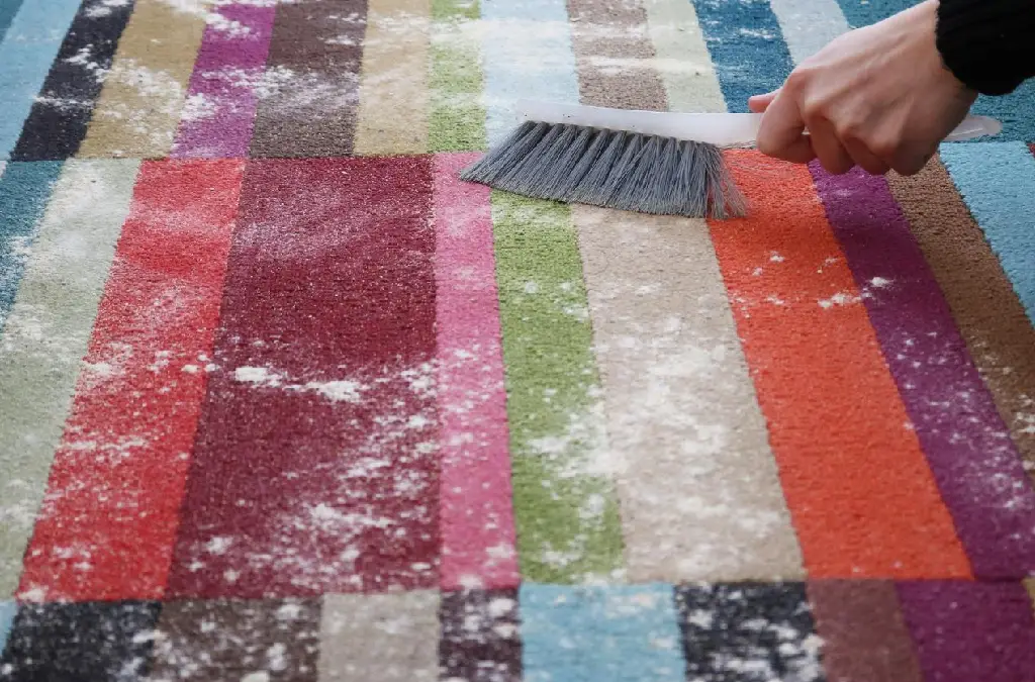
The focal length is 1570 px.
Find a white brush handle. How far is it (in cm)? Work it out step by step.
Pixel: (694, 124)
Edges: (521, 116), (997, 132)
Apparent span = sqrt((997 - 521)**2 + (132 - 116)**2) = 476 px
Actual span ~ 28.6 cm
Depth = focal length * actual span / apparent span = 1570 * 28.6 / 476 = 94.3 cm
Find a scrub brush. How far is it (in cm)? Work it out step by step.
Pixel: (634, 159)
Edges: (460, 175), (998, 129)
Apparent span = sqrt((998 - 460)**2 + (175 - 129)**2) = 540 px
Actual span ~ 32.5 cm
Depth = focal length * actual span / apparent span = 1570 * 32.5 / 540 = 94.5 cm
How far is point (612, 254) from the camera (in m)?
0.889
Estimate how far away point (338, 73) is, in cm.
105.1
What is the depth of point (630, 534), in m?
0.736
